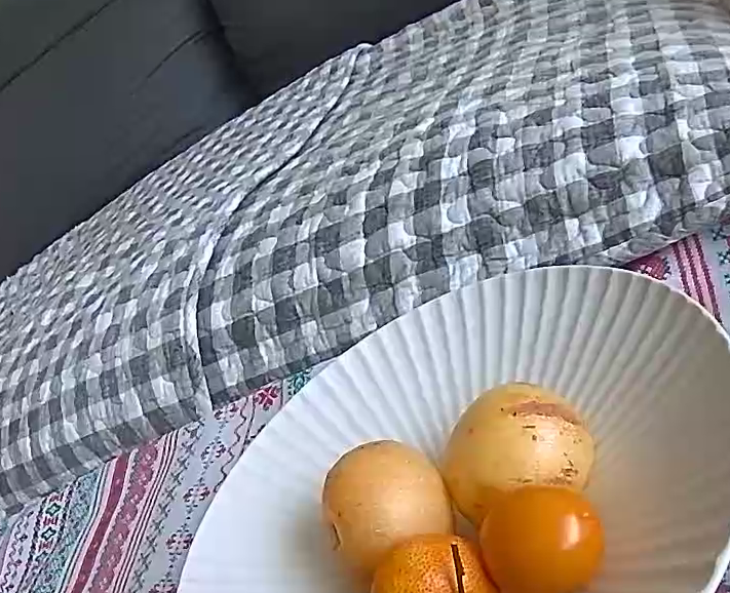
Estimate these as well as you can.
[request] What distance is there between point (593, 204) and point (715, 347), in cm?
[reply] roughly 12.9 cm
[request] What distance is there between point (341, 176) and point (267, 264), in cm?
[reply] roughly 7.0 cm
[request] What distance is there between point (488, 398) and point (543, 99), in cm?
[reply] roughly 21.8 cm
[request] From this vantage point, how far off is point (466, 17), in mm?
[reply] roughly 701 mm
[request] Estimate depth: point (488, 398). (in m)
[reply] roughly 0.239 m
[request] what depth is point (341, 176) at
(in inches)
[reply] roughly 18.0 in
